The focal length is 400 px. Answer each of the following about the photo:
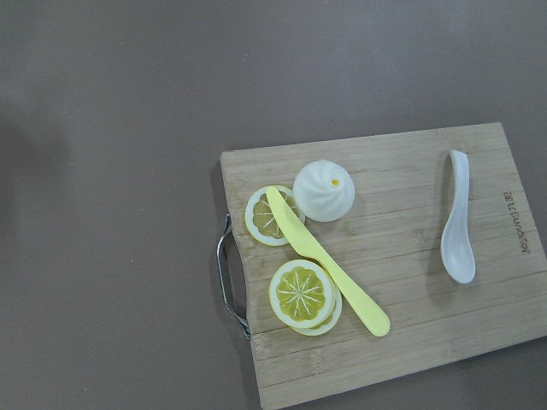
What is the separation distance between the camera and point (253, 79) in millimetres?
432

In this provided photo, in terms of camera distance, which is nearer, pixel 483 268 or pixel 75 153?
pixel 75 153

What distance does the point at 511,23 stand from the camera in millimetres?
529

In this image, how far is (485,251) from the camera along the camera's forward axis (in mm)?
416

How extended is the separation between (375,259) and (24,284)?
1.040 ft

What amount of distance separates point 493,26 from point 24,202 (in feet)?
1.93

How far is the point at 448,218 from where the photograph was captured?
0.42 metres

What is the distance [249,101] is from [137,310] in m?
0.24

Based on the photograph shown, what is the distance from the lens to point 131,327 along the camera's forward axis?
345 millimetres

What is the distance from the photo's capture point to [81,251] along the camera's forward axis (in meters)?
0.35

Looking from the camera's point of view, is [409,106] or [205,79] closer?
[205,79]

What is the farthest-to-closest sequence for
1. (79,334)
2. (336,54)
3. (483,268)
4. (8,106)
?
1. (336,54)
2. (483,268)
3. (8,106)
4. (79,334)

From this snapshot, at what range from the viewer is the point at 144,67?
41.0cm

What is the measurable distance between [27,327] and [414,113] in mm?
444

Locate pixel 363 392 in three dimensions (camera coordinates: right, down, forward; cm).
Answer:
(8.3, 17.2, 36.9)

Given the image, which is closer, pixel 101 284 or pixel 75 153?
pixel 101 284

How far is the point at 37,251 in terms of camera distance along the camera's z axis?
346 mm

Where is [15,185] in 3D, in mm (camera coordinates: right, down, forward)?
(-232, -19, 357)

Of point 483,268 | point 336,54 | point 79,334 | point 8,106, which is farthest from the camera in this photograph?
point 336,54

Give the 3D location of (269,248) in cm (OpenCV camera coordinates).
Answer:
(-0.4, 3.8, 37.0)

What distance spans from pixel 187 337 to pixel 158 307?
3.8cm

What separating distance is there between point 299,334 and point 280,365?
0.03m

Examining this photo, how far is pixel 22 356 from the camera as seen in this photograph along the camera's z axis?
0.32 m
